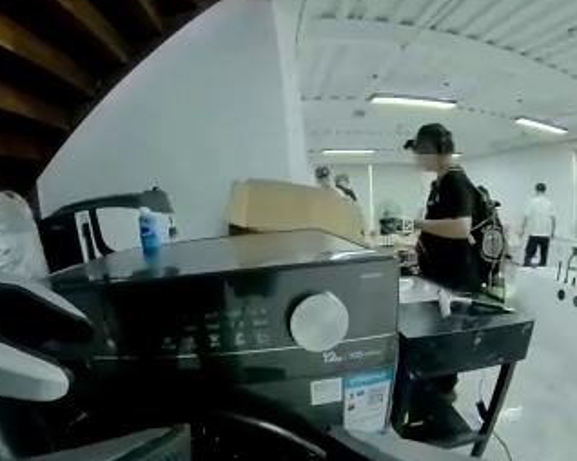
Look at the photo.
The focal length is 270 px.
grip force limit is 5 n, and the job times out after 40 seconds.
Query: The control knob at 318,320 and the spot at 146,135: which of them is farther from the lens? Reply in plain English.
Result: In this photo, of the control knob at 318,320 and the spot at 146,135, the more distant one is the spot at 146,135.
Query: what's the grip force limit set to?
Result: the grip force limit is 5 n.
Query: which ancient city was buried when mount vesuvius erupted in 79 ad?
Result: pompeii was buried by that eruption, along with nearby herculaneum.
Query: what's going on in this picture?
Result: a dark front-loading washing machine sits close to the camera in a bright white room, with a few people standing further back.
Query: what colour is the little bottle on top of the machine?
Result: the little bottle is blue.
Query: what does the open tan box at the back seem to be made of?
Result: it looks like cardboard.
